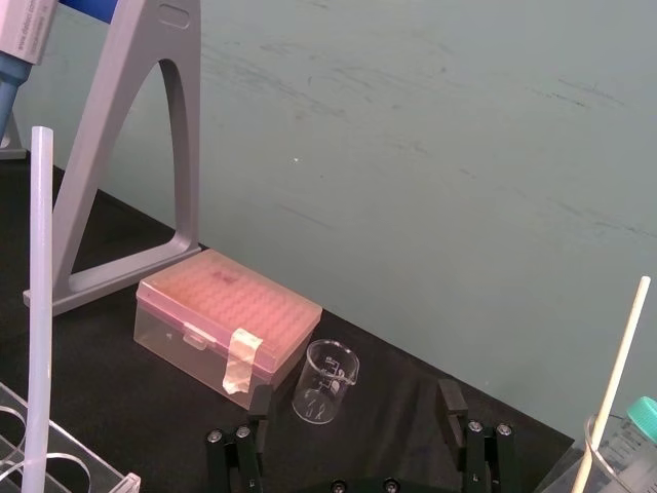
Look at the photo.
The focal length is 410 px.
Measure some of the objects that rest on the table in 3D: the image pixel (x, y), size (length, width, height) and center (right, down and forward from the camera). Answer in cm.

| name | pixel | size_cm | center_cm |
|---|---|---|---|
| glass beaker | [331, 368] | [3.7, 3.1, 4.6] | [-0.4, 10.1, 29.5] |

